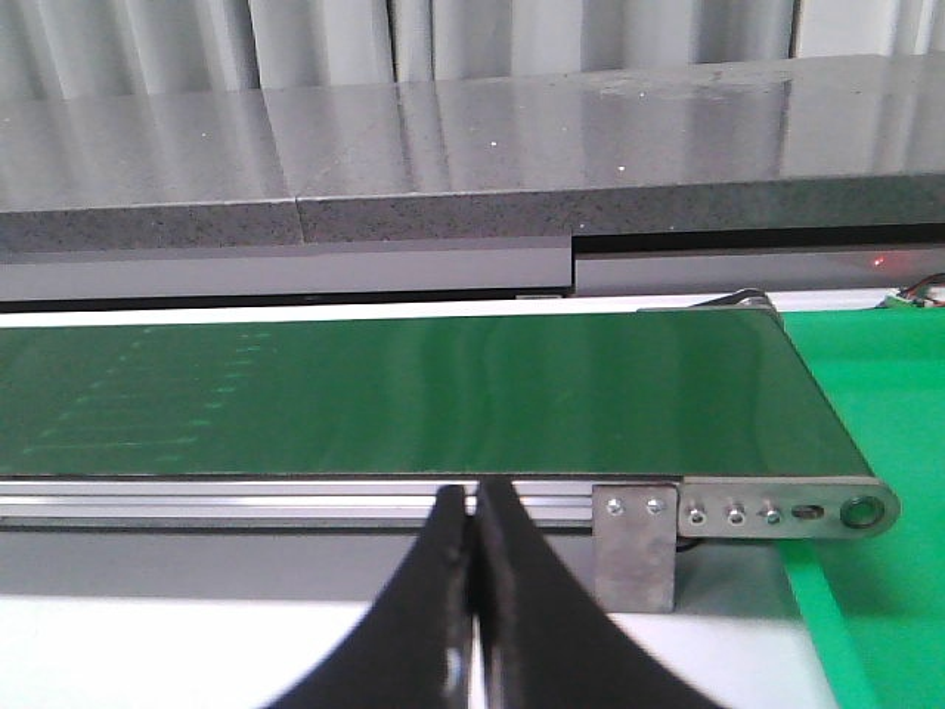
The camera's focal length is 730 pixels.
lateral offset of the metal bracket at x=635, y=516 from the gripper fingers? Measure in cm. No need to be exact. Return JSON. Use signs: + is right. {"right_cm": 6}
